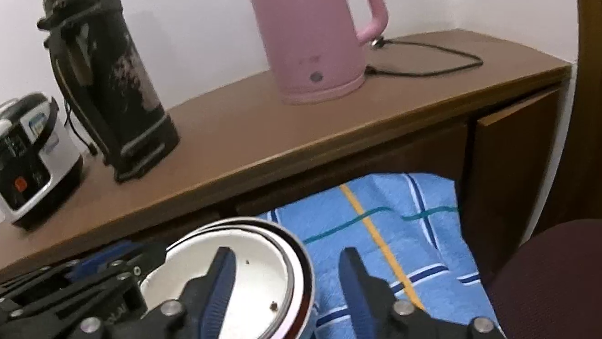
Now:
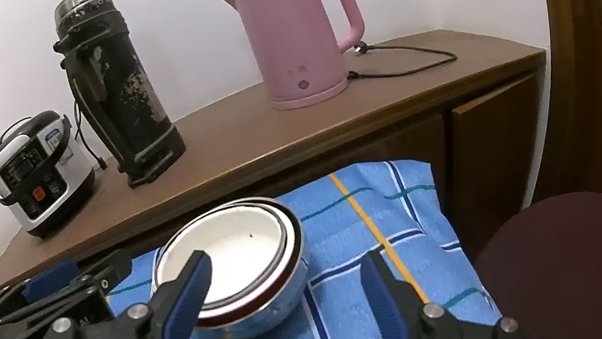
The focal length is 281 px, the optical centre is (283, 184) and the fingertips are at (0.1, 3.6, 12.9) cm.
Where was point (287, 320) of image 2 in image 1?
out of view
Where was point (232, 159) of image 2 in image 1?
[231, 156]
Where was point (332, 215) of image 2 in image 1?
[344, 238]
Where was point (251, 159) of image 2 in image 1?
[253, 162]
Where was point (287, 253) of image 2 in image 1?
[296, 299]
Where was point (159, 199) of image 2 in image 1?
[148, 200]
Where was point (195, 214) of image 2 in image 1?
[186, 223]
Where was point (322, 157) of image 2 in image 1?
[334, 164]
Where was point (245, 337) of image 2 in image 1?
out of view
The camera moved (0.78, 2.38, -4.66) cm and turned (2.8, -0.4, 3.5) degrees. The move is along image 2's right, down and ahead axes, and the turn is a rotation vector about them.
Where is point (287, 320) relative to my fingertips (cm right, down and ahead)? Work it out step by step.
Match in image 1: out of view, so can't triangulate
Depth by eye ≈ 20.4 cm
Right of the camera ≈ 0.3 cm
Down from the camera ≈ 10.8 cm
From the fingertips = (right, down, depth) - fingertips = (0.3, 10.8, 20.4) - (0.1, 3.6, 12.9) = (0.2, 7.2, 7.5) cm
Between the fingers? no
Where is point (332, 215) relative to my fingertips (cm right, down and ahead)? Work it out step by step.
Match in image 1: (344, 238)
Lens distortion: small
Without the rotation = (344, 238) rotated by (-2.8, 0.4, -3.5) degrees = (350, 249)
Parallax in y = 249 - 215 = 34 px
Pixels from centre = 249 - 184 = 65 px
Depth = (focal length × move down - pixels from centre × move ahead) / parallax = (281 × 2.38 - 65 × (-4.66)) / 34 = (668.78 - (-302.9)) / 34 = 971.68 / 34 = 28.6 cm
Right of the camera = (x - centre x) × depth / focal length = (332 - 283) × 28.6 / 281 = 5.0 cm
Down from the camera = (y - centre y) × depth / focal length = (215 - 184) × 28.6 / 281 = 3.2 cm
From the fingertips = (right, down, depth) - fingertips = (5.0, 3.2, 28.6) - (0.1, 3.6, 12.9) = (4.9, -0.4, 15.7) cm
Between the fingers? no
